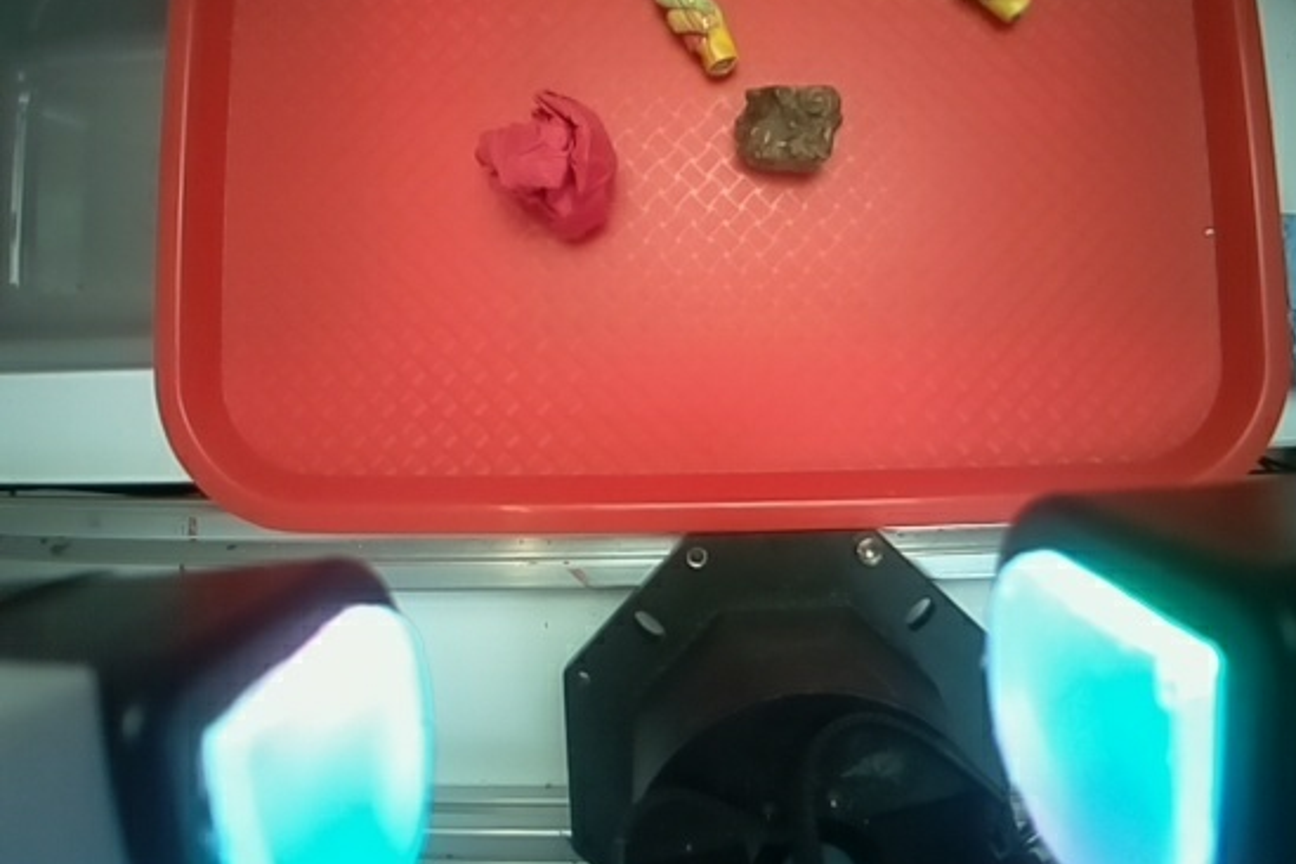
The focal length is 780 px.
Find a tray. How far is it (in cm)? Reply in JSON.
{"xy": [1063, 395], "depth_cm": 27.8}
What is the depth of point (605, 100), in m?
0.281
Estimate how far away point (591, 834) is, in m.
0.248
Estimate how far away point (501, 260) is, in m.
0.278
